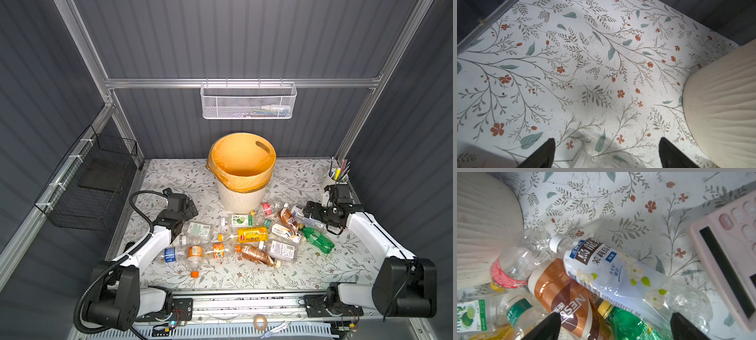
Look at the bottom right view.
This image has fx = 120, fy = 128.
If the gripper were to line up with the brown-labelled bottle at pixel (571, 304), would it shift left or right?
Relative to my fingers, the brown-labelled bottle at pixel (571, 304) is on my left.
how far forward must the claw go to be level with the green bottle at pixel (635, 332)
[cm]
Looking down the gripper's axis, the fingertips are behind the green bottle at pixel (635, 332) by 3.5cm.
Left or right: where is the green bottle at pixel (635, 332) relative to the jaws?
The side of the gripper that the green bottle at pixel (635, 332) is on is the right.
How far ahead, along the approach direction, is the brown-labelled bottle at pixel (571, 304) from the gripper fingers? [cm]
The axial distance from the jaws to the brown-labelled bottle at pixel (571, 304) is 4.6cm.
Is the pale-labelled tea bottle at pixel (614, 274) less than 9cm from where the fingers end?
yes
